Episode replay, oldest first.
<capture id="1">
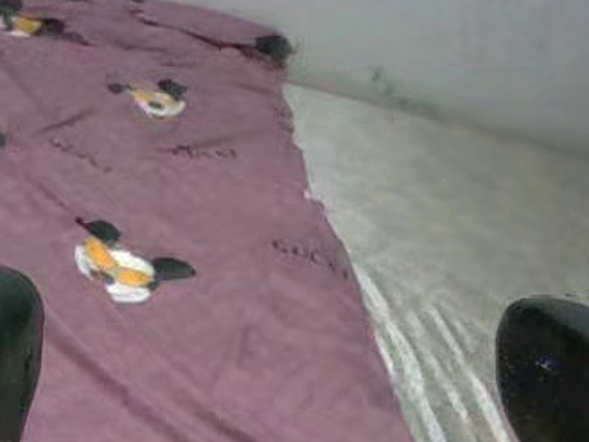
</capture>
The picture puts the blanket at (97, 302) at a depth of 0.670 metres.
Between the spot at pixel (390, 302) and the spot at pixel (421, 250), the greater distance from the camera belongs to the spot at pixel (421, 250).
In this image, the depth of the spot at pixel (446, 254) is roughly 1.048 metres.
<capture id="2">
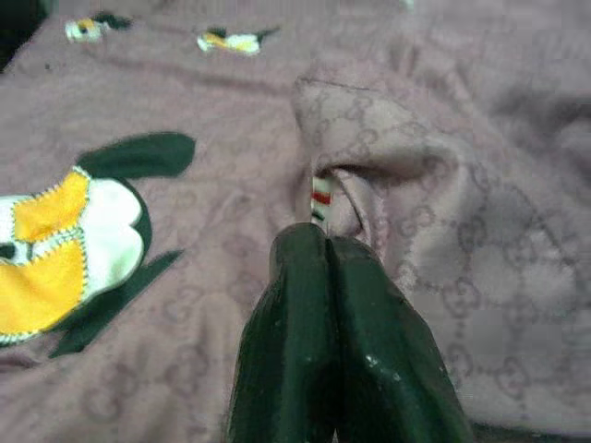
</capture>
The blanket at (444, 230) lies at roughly 0.101 metres from the camera.
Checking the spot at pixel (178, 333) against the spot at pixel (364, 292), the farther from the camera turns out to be the spot at pixel (178, 333).
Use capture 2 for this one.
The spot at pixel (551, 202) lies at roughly 0.112 metres from the camera.
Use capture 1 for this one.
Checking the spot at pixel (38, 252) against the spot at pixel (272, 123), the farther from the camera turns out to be the spot at pixel (272, 123).
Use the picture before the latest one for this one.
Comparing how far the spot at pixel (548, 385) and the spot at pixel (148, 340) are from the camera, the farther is the spot at pixel (148, 340).
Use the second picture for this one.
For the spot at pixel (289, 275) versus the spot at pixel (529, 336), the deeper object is the spot at pixel (529, 336).
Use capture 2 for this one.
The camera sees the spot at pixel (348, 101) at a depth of 0.124 metres.
